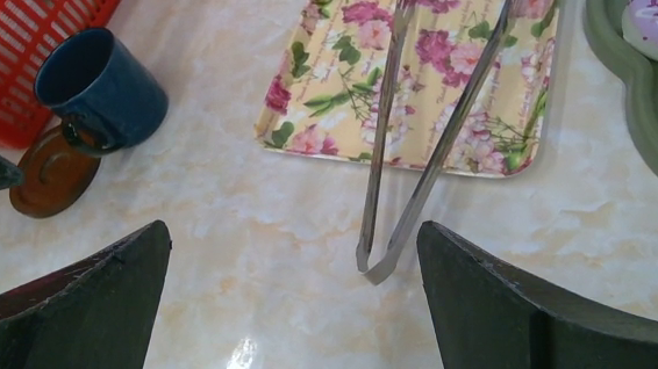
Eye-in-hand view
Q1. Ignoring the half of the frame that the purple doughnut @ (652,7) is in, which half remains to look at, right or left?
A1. left

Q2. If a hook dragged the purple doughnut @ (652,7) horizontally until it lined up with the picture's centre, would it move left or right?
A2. left

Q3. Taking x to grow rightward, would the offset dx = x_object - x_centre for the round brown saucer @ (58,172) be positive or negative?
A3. negative

